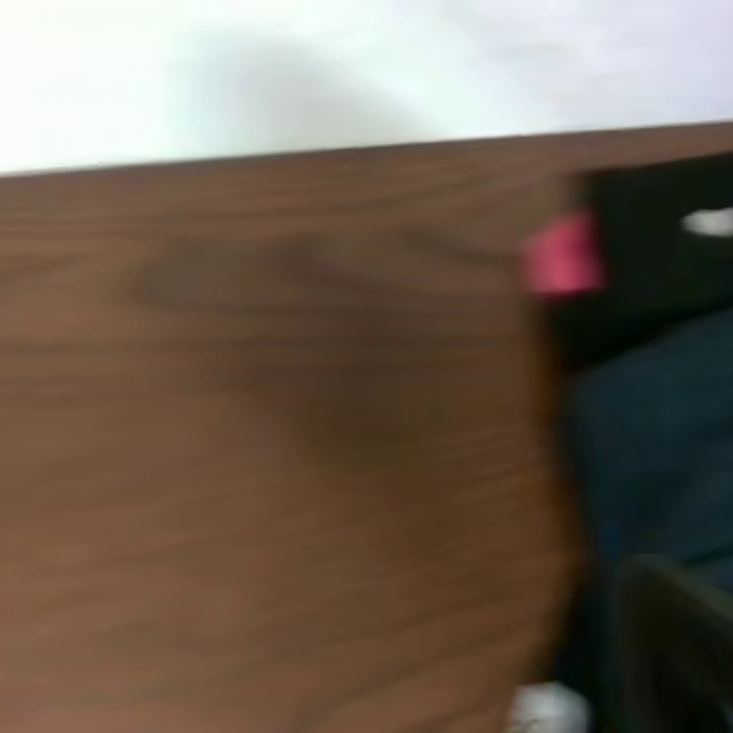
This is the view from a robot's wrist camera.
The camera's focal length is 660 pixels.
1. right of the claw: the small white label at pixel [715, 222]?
yes
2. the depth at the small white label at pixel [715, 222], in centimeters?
roughly 37.8 cm
